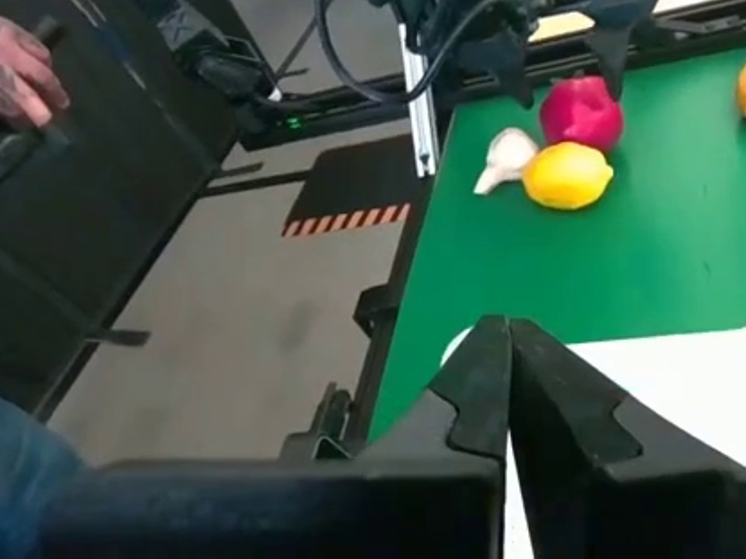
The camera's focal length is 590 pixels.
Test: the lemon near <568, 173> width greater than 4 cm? Yes
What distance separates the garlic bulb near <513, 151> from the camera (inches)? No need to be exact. Roughly 19 in
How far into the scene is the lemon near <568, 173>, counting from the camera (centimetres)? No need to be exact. Roughly 44 cm
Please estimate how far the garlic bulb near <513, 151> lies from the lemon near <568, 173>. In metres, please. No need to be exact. Roughly 0.06 m
